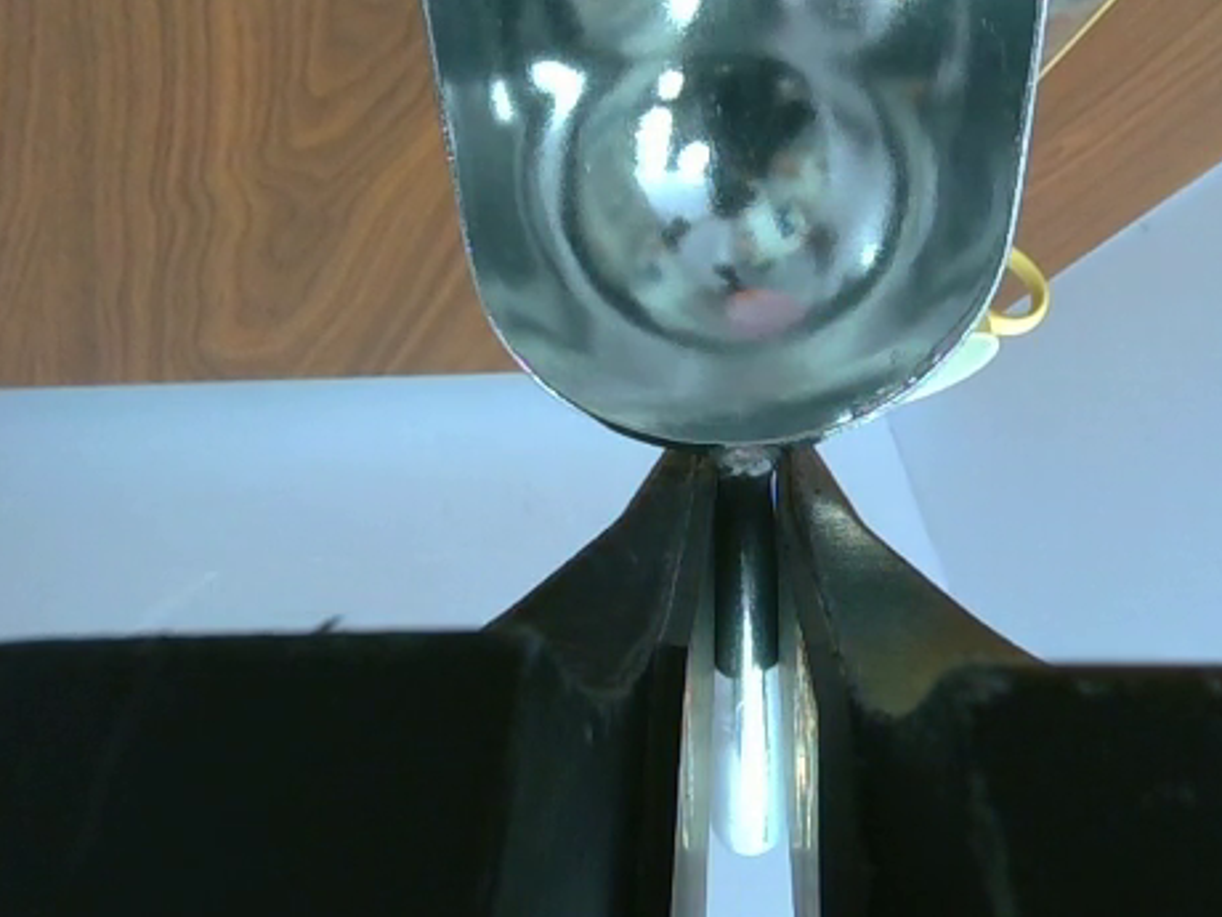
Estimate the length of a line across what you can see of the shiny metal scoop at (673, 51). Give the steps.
Actual span: about 6.1 cm
Edges: (434, 51), (1037, 51)
Span in pixels = 1037 - 434 = 603 px
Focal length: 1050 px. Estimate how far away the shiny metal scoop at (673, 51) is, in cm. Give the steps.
Depth = focal length * actual span / span in pixels = 1050 * 6.1 / 603 = 10.6 cm
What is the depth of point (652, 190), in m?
0.113
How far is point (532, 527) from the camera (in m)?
0.635
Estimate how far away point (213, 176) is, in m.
0.375
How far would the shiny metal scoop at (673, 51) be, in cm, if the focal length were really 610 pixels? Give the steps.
Depth = focal length * actual span / span in pixels = 610 * 6.1 / 603 = 6.2 cm
